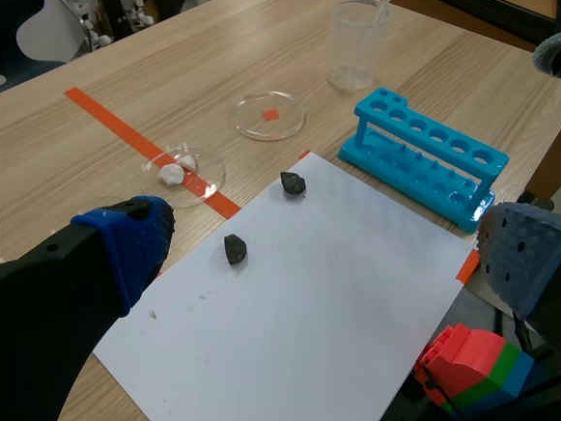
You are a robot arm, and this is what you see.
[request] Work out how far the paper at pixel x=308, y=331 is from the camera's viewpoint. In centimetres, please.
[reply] 31 cm
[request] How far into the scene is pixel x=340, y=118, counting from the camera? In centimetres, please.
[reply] 49 cm
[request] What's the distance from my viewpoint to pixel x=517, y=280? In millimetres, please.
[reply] 95 mm
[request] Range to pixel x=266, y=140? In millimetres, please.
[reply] 458 mm
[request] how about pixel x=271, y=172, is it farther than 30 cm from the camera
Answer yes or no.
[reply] yes
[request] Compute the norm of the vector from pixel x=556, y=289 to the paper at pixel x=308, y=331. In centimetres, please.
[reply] 25 cm
